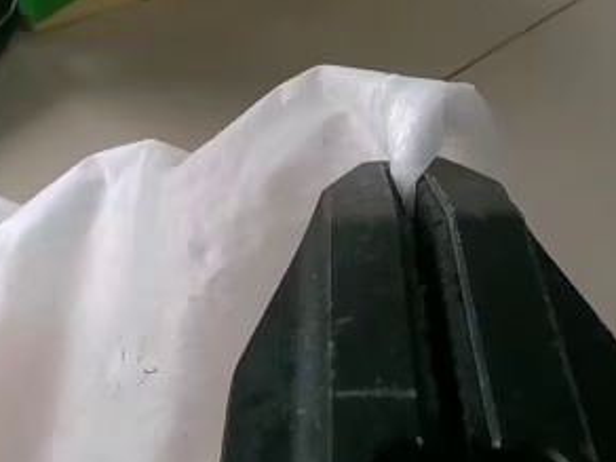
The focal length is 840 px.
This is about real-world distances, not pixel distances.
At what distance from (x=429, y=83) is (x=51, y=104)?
0.899ft

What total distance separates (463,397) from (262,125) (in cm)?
6.2

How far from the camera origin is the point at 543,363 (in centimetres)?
6.4

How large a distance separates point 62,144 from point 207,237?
9.15 inches

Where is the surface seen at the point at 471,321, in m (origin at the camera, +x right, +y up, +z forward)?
(0.013, -0.007, 0.067)

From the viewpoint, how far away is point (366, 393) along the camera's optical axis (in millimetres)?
62

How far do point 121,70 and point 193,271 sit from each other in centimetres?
27.6

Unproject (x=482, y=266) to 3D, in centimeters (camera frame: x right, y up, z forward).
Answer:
(1.5, -0.3, 7.1)

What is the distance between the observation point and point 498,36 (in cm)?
46.1

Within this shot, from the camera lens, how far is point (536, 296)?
6.9 cm

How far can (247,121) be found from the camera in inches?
4.62

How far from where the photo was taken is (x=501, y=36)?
46.1cm

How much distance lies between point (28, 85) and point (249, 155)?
26.2cm

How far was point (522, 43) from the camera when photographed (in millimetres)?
462

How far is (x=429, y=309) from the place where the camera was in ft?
0.244

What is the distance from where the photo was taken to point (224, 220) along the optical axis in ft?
0.376

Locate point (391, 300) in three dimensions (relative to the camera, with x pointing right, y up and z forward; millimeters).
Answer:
(7, -6, 69)
